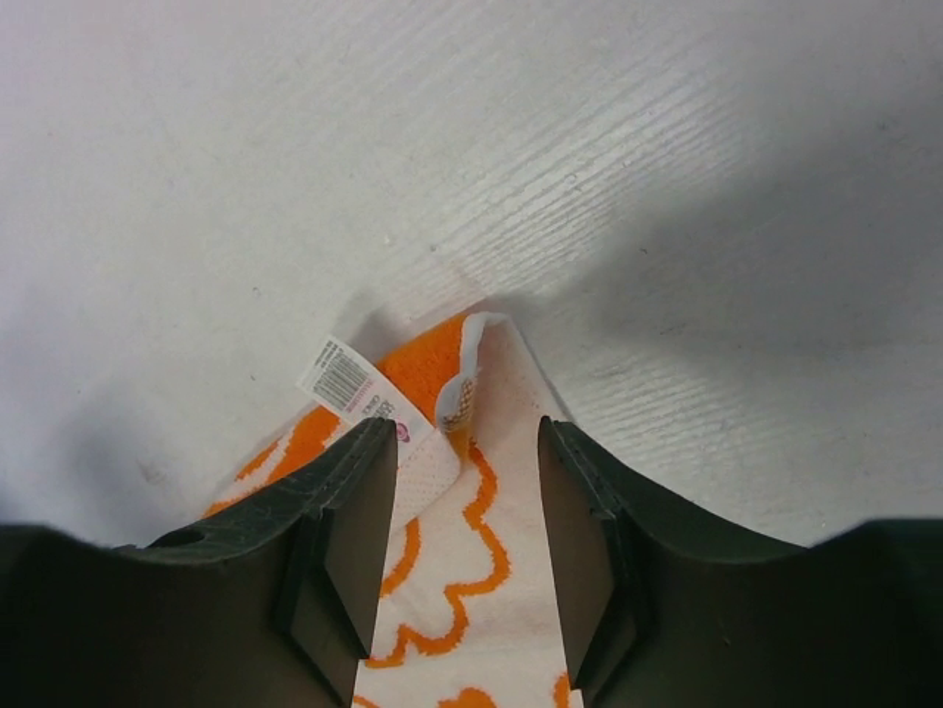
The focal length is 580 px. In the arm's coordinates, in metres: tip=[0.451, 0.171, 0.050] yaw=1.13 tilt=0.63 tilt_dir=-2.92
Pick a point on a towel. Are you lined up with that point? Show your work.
Towel: pixel (466, 634)
Going straight down, the gripper lands at: (518, 360)
Offset right in the picture ≈ -0.018 m
Offset up in the picture ≈ -0.129 m
Picture right, in the arm's axes = (cos(yaw), sin(yaw)) = (cos(1.13), sin(1.13)) = (0.427, 0.904)
Picture up, in the arm's axes = (-sin(yaw), cos(yaw)) = (-0.904, 0.427)
Move = offset right × picture right + offset up × picture up = -0.018 × (0.427, 0.904) + (-0.129) × (-0.904, 0.427) = (0.109, -0.071) m
New position = tip + move = (0.451, 0.171) + (0.109, -0.071) = (0.560, 0.100) m
Distance to move = √(0.109² + (-0.071)²) = 0.130 m
Lined up (within 0.02 m)? 0.130 ≥ 0.02, so no
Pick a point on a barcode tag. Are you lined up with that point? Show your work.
Barcode tag: pixel (342, 379)
Going straight down, the gripper lands at: (518, 360)
Offset right in the picture ≈ -0.059 m
Offset up in the picture ≈ -0.011 m
Picture right, in the arm's axes = (cos(yaw), sin(yaw)) = (cos(1.13), sin(1.13)) = (0.427, 0.904)
Picture up, in the arm's axes = (-sin(yaw), cos(yaw)) = (-0.904, 0.427)
Move = offset right × picture right + offset up × picture up = -0.059 × (0.427, 0.904) + (-0.011) × (-0.904, 0.427) = (-0.015, -0.058) m
New position = tip + move = (0.451, 0.171) + (-0.015, -0.058) = (0.436, 0.113) m
Distance to move = √((-0.015)² + (-0.058)²) = 0.060 m
Lined up (within 0.02 m)? 0.060 ≥ 0.02, so no
